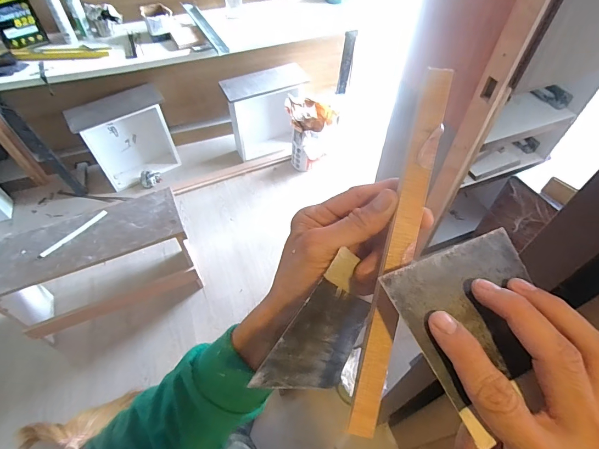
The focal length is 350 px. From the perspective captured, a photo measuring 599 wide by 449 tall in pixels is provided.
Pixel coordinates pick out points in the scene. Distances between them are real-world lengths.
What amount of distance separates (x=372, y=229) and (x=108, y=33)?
6.637 ft

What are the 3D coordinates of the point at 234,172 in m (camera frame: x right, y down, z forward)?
(-0.417, -0.333, 2.219)

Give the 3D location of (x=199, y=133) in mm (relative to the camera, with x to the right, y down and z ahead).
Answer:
(-699, -634, 2414)

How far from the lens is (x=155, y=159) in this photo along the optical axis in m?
2.239

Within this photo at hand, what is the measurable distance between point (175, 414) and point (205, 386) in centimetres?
3.3

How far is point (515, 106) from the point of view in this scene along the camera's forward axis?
1.323 meters

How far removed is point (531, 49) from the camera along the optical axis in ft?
3.070

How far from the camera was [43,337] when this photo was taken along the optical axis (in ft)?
4.835

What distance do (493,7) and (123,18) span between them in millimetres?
1621

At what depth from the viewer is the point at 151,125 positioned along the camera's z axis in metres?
2.064

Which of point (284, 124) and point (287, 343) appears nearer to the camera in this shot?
point (287, 343)

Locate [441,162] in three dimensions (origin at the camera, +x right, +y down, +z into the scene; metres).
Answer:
(0.555, -0.243, 1.357)

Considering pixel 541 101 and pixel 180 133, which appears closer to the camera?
pixel 541 101

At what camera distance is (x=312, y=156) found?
2090mm

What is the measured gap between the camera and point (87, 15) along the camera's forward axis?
5.369ft

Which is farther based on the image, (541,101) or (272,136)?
(272,136)

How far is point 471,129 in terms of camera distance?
1193 millimetres

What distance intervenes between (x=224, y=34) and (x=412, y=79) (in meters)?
1.022

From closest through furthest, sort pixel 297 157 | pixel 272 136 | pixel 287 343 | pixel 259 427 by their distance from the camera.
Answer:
pixel 287 343 → pixel 259 427 → pixel 297 157 → pixel 272 136

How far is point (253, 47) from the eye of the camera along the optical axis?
1.958 meters

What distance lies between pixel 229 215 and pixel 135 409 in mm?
1692

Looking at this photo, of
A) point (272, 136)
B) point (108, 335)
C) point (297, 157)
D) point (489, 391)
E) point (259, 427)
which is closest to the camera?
point (489, 391)

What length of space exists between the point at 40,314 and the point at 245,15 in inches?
68.97
